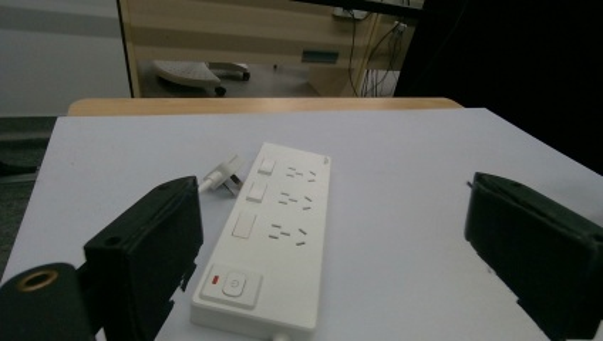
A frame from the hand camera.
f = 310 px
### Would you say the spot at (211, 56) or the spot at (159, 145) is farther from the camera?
the spot at (211, 56)

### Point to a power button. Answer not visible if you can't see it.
(233, 287)

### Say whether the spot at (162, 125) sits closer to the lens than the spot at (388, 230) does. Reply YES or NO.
NO

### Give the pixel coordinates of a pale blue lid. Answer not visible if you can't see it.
not visible

